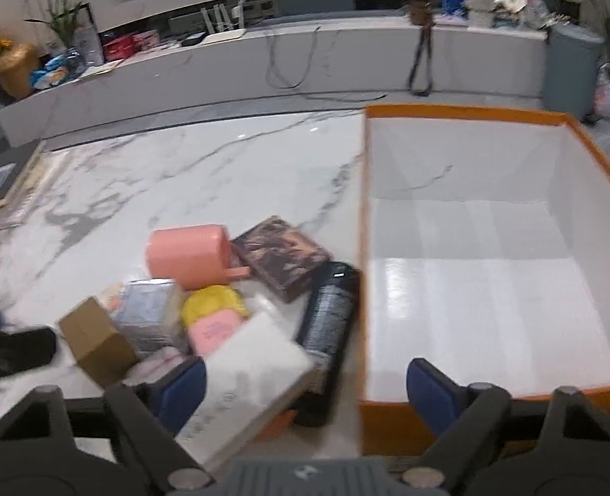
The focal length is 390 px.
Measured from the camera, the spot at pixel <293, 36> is 154.3 cm away.
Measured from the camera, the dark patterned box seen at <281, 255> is 35.7 cm away.
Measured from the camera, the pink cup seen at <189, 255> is 34.0 cm away.
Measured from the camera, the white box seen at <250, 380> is 22.3 cm away.
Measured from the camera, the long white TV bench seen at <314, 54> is 159.3 cm away.
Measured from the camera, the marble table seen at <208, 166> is 54.5 cm away.
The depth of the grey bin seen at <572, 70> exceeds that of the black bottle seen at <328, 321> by 93.8 cm.
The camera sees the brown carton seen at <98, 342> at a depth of 26.6 cm.
